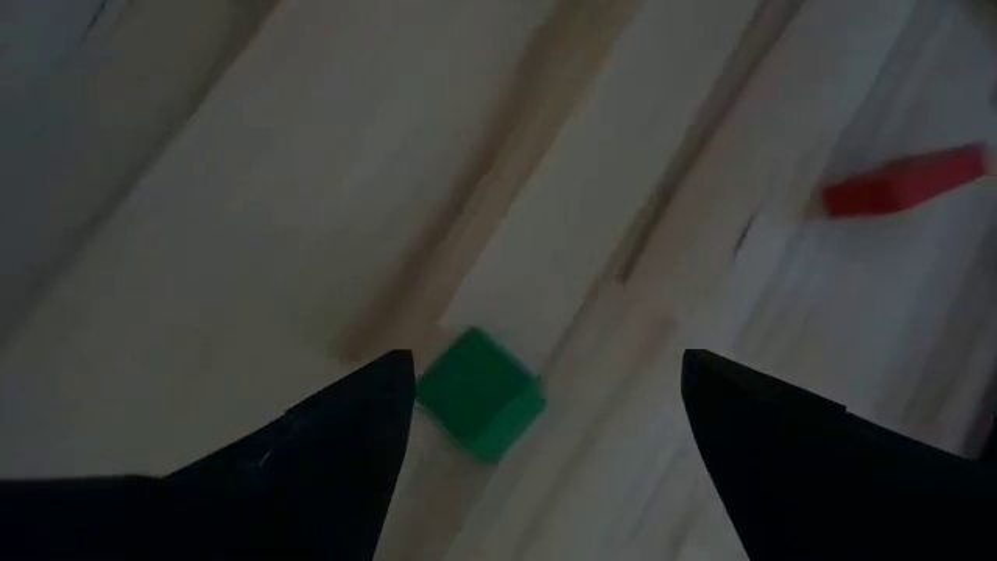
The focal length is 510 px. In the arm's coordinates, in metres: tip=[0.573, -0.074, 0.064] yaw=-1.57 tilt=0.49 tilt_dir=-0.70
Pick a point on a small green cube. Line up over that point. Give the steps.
Small green cube: at (479, 391)
Spot straight below the gripper: (471, 339)
Gap right in the image ≈ 0.002 m
Gap up in the image ≈ -0.018 m
Image right, in the arm's axes = (cos(yaw), sin(yaw)) = (cos(-1.57), sin(-1.57)) = (0.001, -1.000)
Image up, in the arm's axes = (-sin(yaw), cos(yaw)) = (1.000, 0.001)
Move = gap right × image right + gap up × image up = 0.002 × (0.001, -1.000) + (-0.018) × (1.000, 0.001) = (-0.018, -0.002) m
New position = tip + move = (0.573, -0.074) + (-0.018, -0.002) = (0.555, -0.076) m
Distance to move = √((-0.018)² + (-0.002)²) = 0.018 m
Lined up before the move (within 0.02 m)? 0.018 < 0.02, so yes
